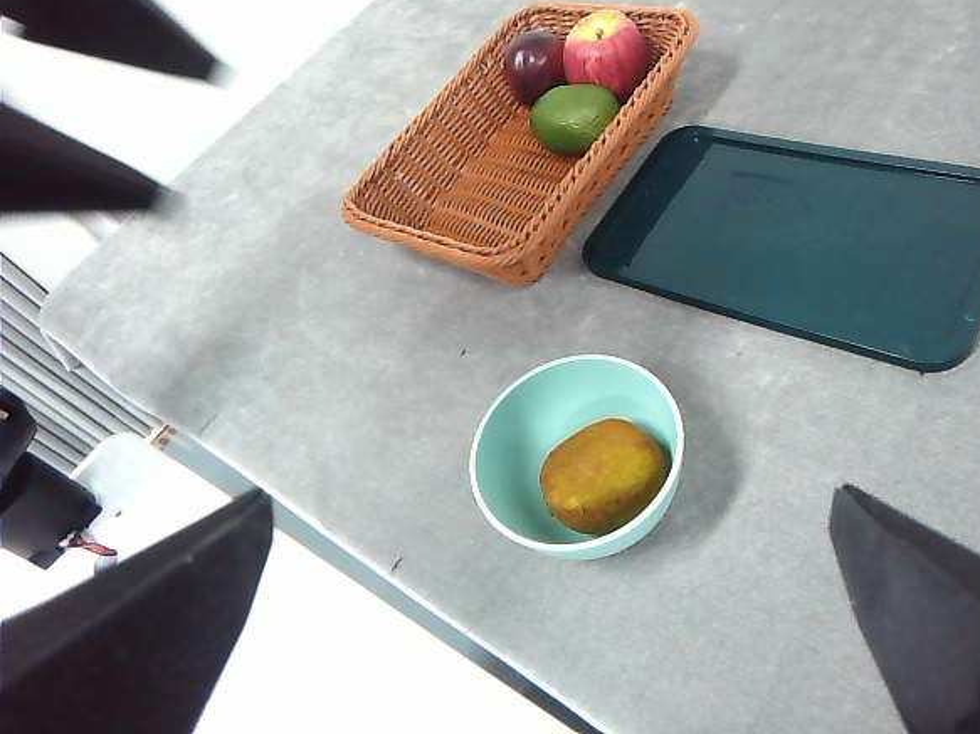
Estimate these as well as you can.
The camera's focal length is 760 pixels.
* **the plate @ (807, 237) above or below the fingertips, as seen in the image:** above
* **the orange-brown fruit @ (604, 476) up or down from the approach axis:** down
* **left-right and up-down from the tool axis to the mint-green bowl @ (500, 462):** left: 3.0 cm, down: 15.9 cm
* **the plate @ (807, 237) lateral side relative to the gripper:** right
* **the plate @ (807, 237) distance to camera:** 51.5 cm
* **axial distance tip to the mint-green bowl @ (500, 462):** 27.7 cm
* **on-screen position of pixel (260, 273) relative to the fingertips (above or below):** above
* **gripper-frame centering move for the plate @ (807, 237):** right: 17.3 cm, down: 5.6 cm
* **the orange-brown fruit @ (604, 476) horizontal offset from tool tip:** right: 2.8 cm
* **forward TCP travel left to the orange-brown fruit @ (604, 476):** 24.5 cm
